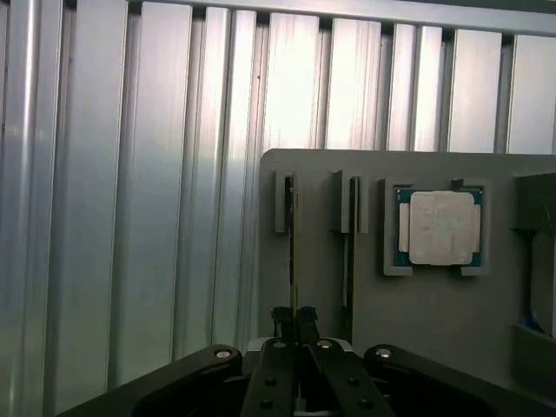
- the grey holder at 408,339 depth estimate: 21.0 cm
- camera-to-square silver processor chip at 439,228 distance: 19.8 cm
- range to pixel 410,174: 21.0 cm
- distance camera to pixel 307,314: 14.5 cm
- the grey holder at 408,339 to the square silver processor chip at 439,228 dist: 7.2 cm
